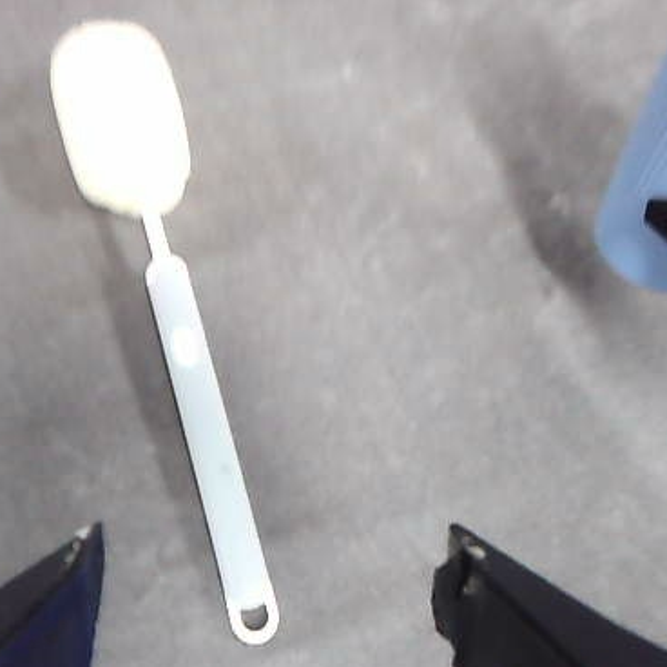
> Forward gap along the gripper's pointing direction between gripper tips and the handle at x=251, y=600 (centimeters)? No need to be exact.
16 cm
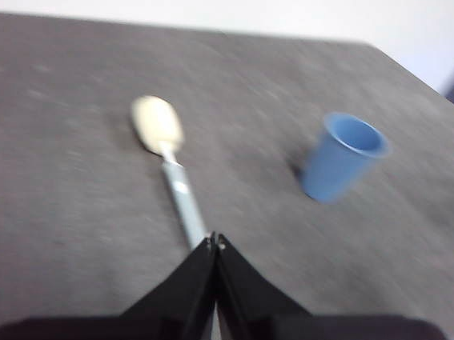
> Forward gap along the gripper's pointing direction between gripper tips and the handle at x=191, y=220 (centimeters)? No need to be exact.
25 cm
